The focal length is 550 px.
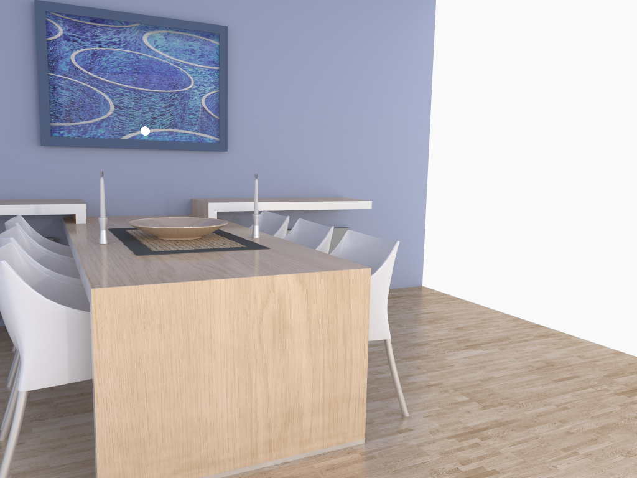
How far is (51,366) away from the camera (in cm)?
180

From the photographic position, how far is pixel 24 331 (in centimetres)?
177

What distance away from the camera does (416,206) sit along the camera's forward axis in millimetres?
5064

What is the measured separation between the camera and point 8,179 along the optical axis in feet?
11.7

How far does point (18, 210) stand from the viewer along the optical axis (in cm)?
322

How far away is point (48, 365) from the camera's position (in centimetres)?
180

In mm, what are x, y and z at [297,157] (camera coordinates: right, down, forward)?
(-169, -658, 4472)

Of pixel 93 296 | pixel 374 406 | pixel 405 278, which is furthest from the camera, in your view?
pixel 405 278

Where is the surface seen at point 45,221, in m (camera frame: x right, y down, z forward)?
(-1.83, -0.12, 3.71)

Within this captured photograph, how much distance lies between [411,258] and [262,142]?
5.88 ft

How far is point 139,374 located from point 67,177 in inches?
94.9

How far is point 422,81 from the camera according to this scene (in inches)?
194

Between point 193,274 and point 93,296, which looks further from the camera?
point 193,274

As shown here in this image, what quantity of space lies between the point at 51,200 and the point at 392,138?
109 inches

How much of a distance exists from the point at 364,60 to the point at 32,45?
250cm

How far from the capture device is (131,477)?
1811 mm

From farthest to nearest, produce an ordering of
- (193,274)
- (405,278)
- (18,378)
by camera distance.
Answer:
(405,278) > (18,378) > (193,274)

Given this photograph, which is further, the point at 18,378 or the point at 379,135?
the point at 379,135

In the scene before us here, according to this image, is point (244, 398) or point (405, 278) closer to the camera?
point (244, 398)

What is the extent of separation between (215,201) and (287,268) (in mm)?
1924

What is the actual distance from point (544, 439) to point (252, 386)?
1.25 metres

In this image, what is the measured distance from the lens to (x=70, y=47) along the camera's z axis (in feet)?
11.7

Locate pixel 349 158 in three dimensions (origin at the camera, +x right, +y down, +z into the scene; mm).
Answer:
(267, -685, 4689)
